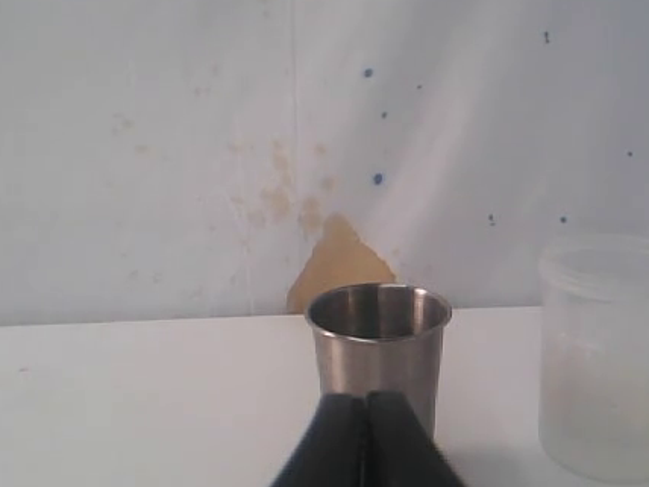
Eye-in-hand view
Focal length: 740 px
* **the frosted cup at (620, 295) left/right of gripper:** Right.
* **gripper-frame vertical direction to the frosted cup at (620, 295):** Down.
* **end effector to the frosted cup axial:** 11.4 inches.
